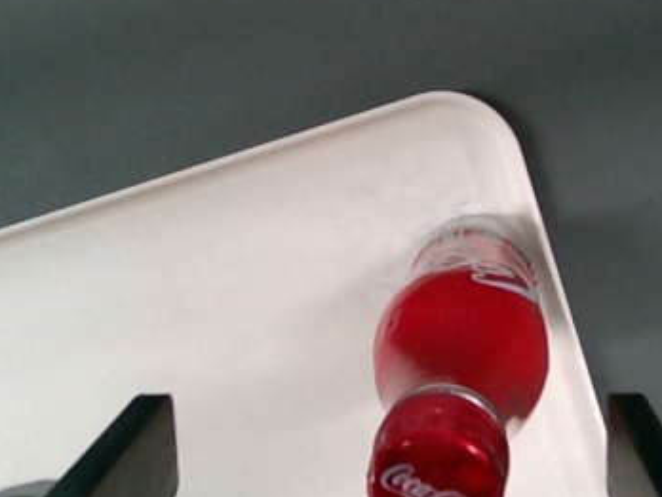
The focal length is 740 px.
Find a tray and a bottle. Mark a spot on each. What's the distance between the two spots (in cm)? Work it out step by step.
Tray: pixel (227, 284), depth ≈ 32.4 cm
Bottle: pixel (461, 341), depth ≈ 20.8 cm
Gap across the image ≈ 9.8 cm
Depth gap = 32.4 − 20.8 = 11.6 cm
Distance = √(gap across the image² + depth gap²) = √(9.8² + 11.6²) = 15.2 cm
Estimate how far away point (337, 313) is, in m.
0.321
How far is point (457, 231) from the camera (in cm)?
30.5
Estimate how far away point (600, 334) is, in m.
0.316
